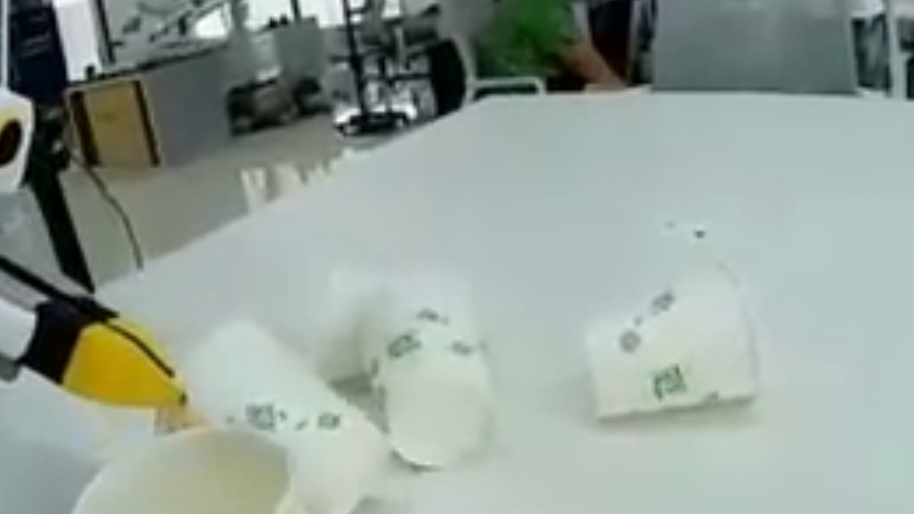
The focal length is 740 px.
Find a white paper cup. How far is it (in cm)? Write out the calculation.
Pixel: (421, 340)
Edge pixels: (377, 387), (484, 354)
Apparent span = sqrt((484 - 377)**2 + (387 - 354)**2) = 112 px
True span ~ 5.5 cm
Depth = focal length * true span / apparent span = 740 * 5.5 / 112 = 36.3 cm
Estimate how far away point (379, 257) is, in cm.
64.7
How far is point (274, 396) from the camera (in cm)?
29.2
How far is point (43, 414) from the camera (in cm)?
47.3
